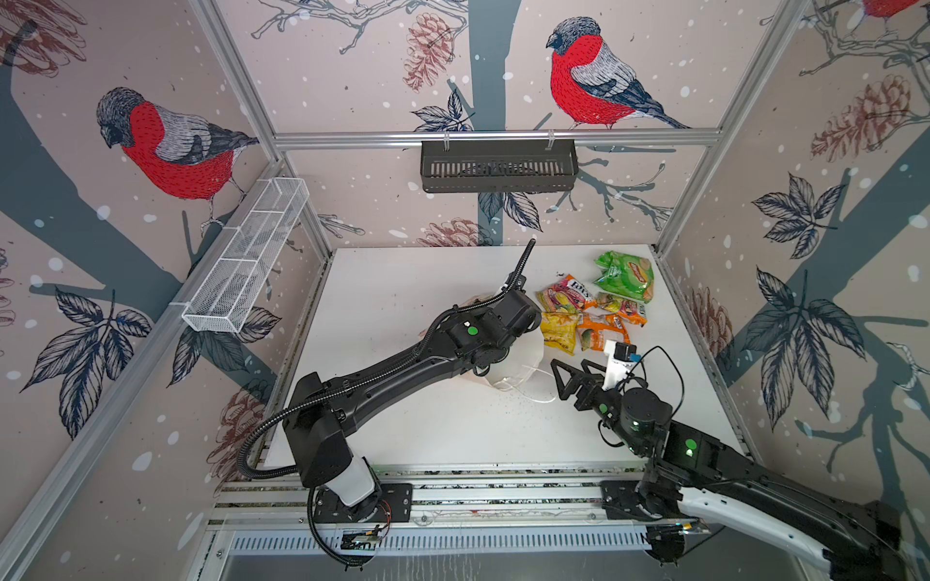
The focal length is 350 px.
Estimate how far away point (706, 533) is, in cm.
69.4
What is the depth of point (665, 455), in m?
0.555
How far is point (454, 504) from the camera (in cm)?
75.4
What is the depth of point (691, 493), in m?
0.619
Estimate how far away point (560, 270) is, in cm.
116.2
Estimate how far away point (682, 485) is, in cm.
53.9
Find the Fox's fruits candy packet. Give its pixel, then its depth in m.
(570, 294), 1.062 m
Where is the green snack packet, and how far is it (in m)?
(631, 275), 1.043 m
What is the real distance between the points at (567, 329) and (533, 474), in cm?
36.8
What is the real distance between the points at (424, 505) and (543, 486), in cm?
26.1
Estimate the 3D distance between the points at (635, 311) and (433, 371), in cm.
70.8
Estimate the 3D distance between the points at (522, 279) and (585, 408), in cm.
26.6
